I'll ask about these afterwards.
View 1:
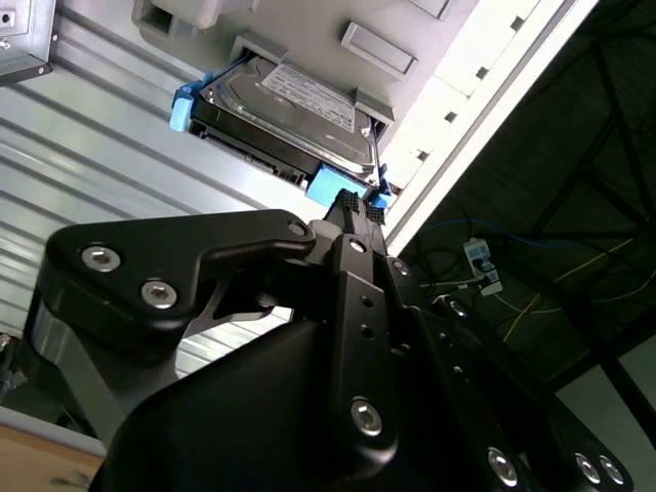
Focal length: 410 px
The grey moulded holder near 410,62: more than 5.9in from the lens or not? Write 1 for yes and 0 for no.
1

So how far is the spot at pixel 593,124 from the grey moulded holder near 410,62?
41.3in

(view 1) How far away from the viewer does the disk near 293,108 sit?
8.9in

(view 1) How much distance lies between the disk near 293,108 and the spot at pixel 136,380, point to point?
7.4in

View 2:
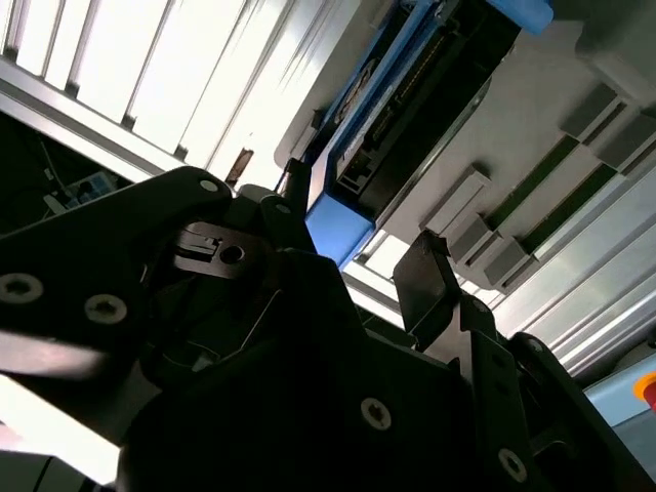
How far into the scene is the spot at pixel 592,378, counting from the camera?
15.0in

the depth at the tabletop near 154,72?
10.2in

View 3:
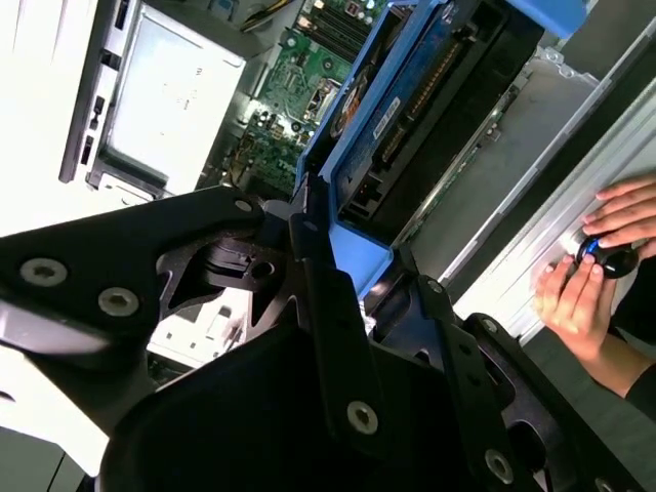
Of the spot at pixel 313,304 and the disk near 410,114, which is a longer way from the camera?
the disk near 410,114

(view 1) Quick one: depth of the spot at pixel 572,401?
62.3in

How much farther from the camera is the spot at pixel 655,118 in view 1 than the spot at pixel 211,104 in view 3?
30.0in

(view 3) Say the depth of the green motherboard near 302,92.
17.2in

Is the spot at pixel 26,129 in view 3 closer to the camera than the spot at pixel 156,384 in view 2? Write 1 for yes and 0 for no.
0

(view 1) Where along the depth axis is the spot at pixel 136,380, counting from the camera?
2.7in

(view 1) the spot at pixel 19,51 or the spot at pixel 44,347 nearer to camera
the spot at pixel 44,347

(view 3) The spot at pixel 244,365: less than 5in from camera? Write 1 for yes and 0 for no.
1

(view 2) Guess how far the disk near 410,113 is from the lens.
4.7in

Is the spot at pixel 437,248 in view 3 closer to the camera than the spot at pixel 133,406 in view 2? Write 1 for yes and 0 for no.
0

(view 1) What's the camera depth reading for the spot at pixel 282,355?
3.1in

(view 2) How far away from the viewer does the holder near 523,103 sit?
10.1in

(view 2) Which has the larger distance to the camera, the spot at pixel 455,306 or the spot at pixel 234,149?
the spot at pixel 234,149

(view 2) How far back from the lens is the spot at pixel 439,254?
5.4in

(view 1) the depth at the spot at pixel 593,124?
42.9in

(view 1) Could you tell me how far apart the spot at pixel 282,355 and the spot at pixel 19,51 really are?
14.4in

